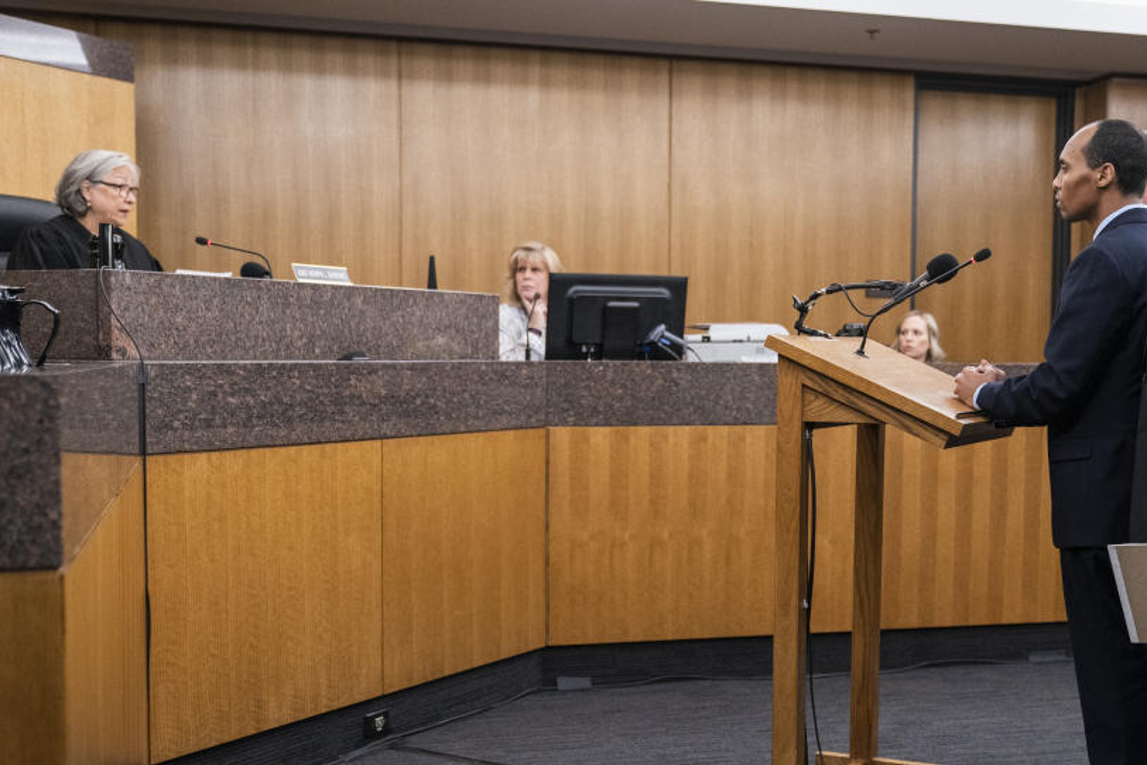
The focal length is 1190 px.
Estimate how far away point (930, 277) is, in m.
2.418
